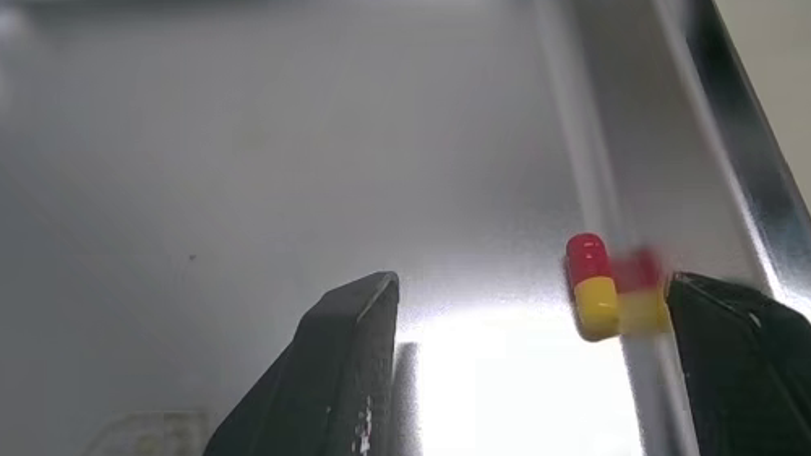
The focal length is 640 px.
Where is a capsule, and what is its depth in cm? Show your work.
Location: (592, 281)
Edges: (581, 233), (604, 338)
Apparent span = √((604 − 581)² + (338 − 233)²) = 107 px
Actual span ≈ 2.0 cm
Distance from the camera = focal length × actual span ÷ apparent span = 640 × 2.0 ÷ 107 = 12.0 cm
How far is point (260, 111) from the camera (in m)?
0.148
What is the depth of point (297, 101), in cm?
15.0
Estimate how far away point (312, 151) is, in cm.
14.2
